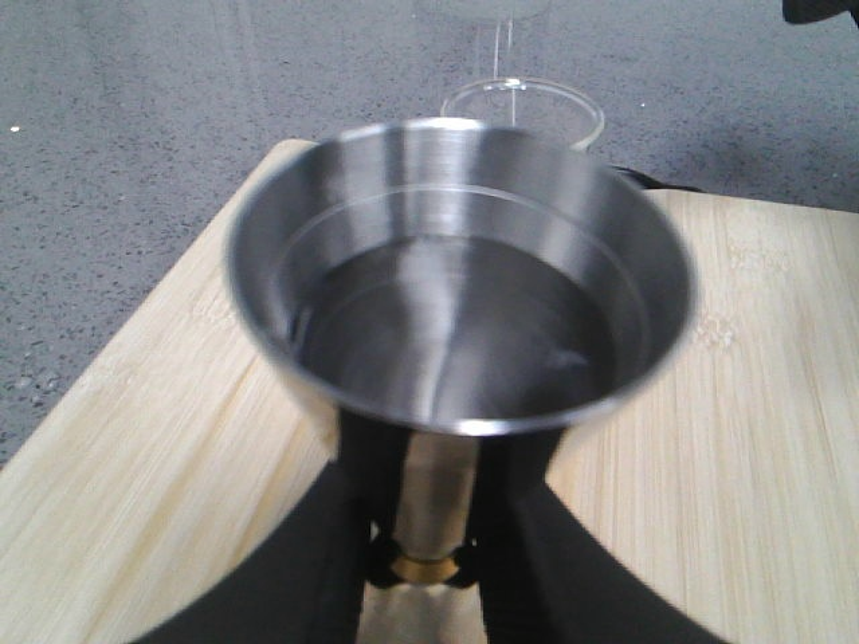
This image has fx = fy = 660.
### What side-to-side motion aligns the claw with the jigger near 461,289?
right 0.4 cm

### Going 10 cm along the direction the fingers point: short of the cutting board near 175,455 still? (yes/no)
no

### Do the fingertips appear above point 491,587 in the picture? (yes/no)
yes

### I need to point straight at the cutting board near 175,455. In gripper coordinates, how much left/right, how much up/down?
left 6.8 cm, then down 3.3 cm

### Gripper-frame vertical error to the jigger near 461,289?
up 4.1 cm

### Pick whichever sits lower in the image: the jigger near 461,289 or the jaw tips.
the jaw tips

